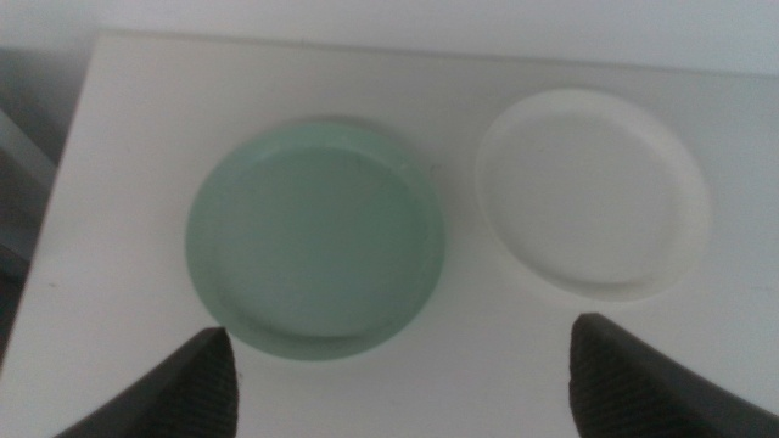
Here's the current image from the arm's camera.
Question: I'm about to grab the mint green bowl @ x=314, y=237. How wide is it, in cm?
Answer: 19.2

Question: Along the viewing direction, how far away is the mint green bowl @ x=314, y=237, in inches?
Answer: 16.7

